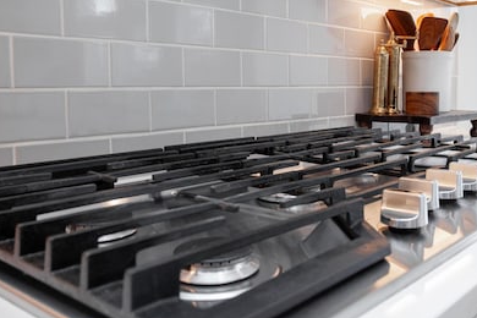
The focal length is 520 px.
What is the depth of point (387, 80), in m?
1.589
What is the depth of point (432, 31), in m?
1.637
